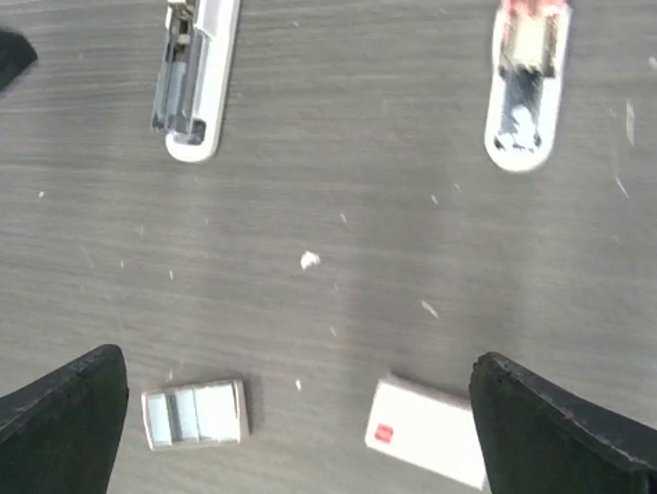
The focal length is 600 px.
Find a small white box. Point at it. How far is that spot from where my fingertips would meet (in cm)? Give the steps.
Where the fingertips would meet: at (296, 366), depth ≈ 14.9 cm
Small white box: at (420, 430), depth ≈ 26.2 cm
Ahead = object depth - fingertip depth = 26.2 - 14.9 = 11.3 cm
Right of the fingertips ≈ 5.2 cm
Down from the fingertips ≈ 4.2 cm
Distance = √(ahead² + right² + down²) = √(11.3² + 5.2² + 4.2²) = 13.1 cm
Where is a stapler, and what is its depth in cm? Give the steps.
Location: (191, 21)
Edges: (164, 55), (232, 59)
Span in pixels = √((232 - 164)² + (59 - 55)²) = 68 px
Real span ≈ 3.4 cm
Distance = focal length × real span / span in pixels = 600 × 3.4 / 68 = 30.0 cm
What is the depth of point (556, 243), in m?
0.256
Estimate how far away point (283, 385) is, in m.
0.306
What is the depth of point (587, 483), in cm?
8.8
